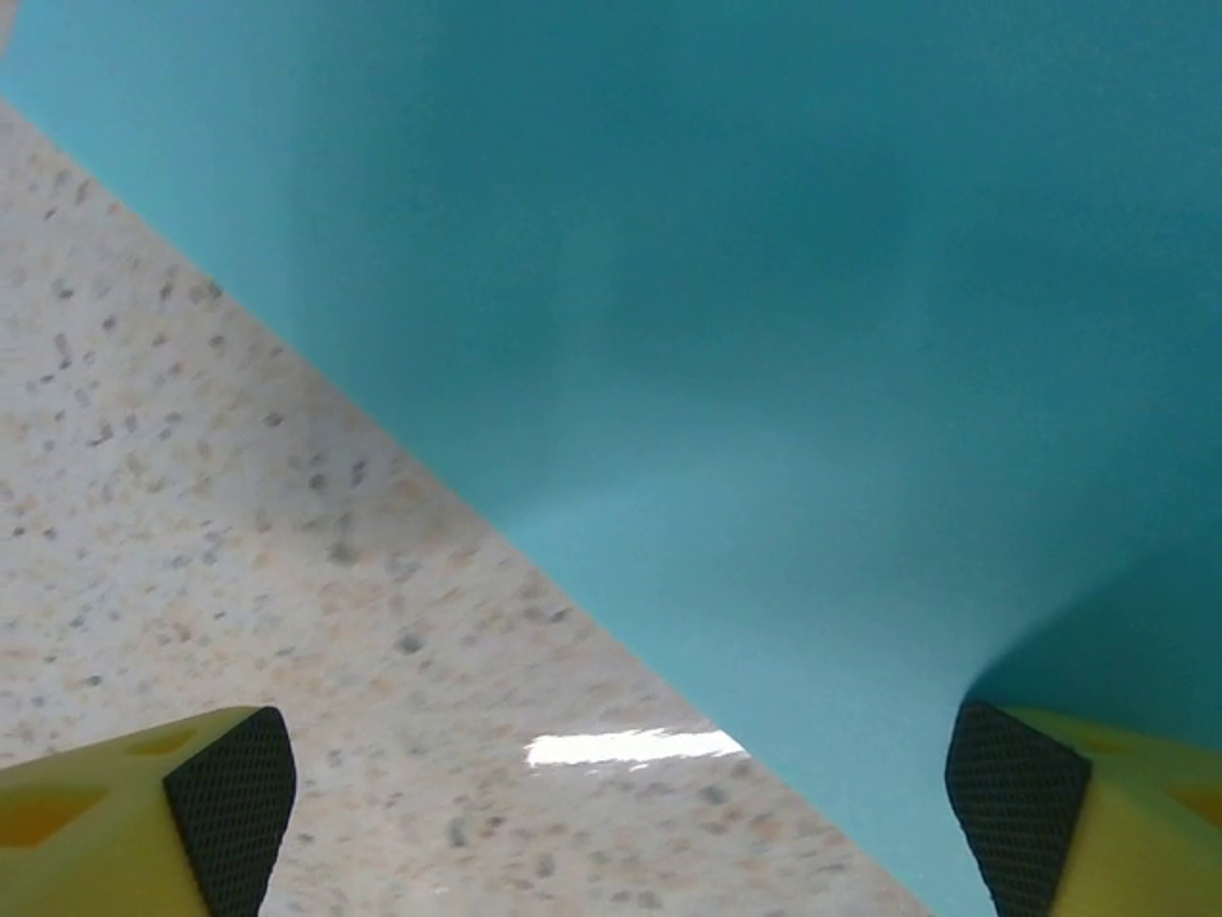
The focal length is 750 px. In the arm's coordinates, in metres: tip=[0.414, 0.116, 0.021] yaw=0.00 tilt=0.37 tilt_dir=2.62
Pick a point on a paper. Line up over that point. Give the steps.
Paper: at (804, 316)
Where the gripper would land: (653, 689)
Error right in the picture ≈ 0.018 m
Error up in the picture ≈ 0.052 m
Picture right, in the arm's axes = (cos(yaw), sin(yaw)) = (cos(0.00), sin(0.00)) = (1.000, 0.000)
Picture up, in the arm's axes = (-sin(yaw), cos(yaw)) = (0.000, 1.000)
Move = error right · picture right + error up · picture up = 0.018 · (1.000, 0.000) + 0.052 · (0.000, 1.000) = (0.018, 0.052) m
Target = tip + move = (0.414, 0.116) + (0.018, 0.052) = (0.432, 0.168) m
Distance to move = √(0.018² + 0.052²) = 0.055 m
Lined up to begin with (within 0.02 m)? 0.055 ≥ 0.02, so no
